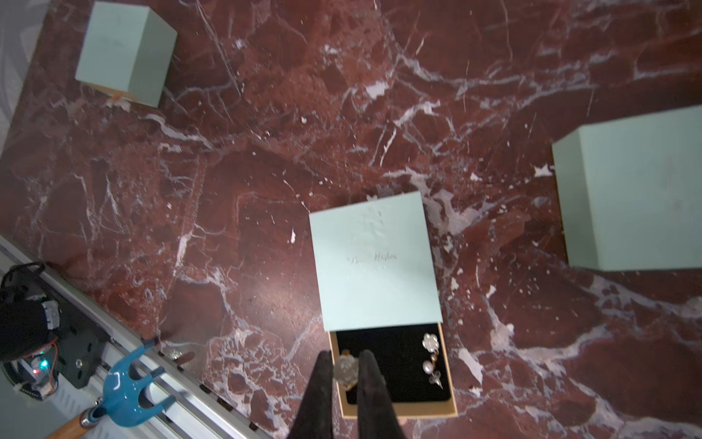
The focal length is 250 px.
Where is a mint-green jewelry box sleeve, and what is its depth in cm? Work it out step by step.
Location: (627, 163)
Opposite edges: (626, 118), (632, 269)
Apparent span = sqrt((632 - 626)**2 + (269 - 118)**2) = 151 px
True span ~ 9.1 cm
Depth = focal length * true span / apparent span = 250 * 9.1 / 151 = 15.1 cm
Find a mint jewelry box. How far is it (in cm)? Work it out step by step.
Location: (378, 293)
Opposite edges: (323, 322), (439, 303)
Apparent span = sqrt((439 - 323)**2 + (322 - 303)**2) = 118 px
True span ~ 9.2 cm
Depth = focal length * true span / apparent span = 250 * 9.2 / 118 = 19.5 cm
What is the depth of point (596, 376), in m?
0.184
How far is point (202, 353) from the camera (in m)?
0.273
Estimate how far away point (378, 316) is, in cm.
19.1
